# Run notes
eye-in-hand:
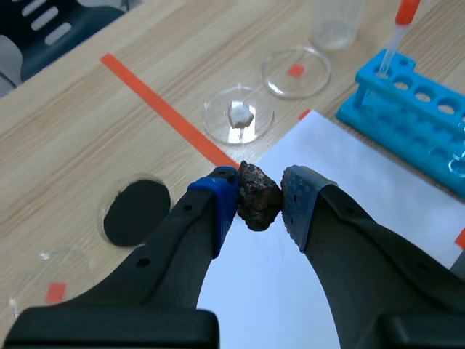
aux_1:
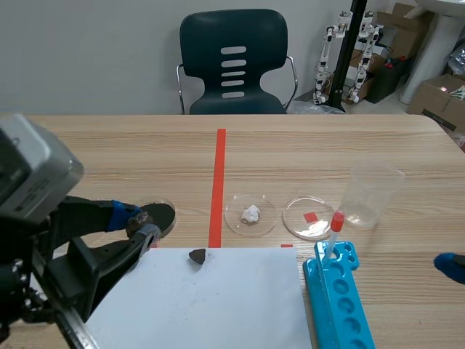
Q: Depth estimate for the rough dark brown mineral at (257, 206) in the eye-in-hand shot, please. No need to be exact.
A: 13 cm
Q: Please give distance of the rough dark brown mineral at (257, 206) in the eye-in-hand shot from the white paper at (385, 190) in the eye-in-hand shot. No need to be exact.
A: 22 cm
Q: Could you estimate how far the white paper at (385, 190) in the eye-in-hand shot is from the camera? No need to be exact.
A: 30 cm
